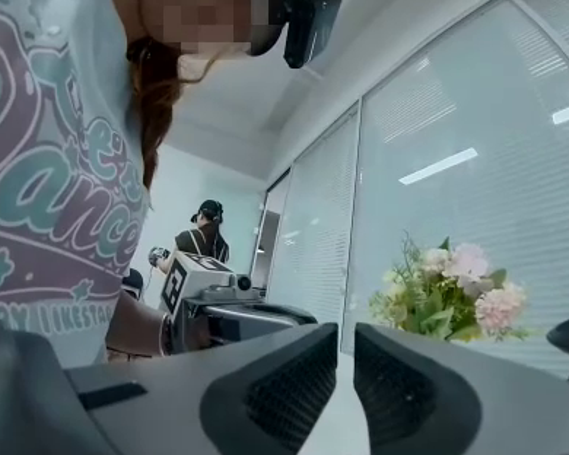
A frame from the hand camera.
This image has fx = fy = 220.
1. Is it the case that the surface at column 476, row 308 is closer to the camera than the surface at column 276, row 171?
yes
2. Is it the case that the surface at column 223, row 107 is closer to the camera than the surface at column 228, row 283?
no
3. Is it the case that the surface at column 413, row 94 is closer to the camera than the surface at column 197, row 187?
yes
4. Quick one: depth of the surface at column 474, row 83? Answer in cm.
about 54.0 cm
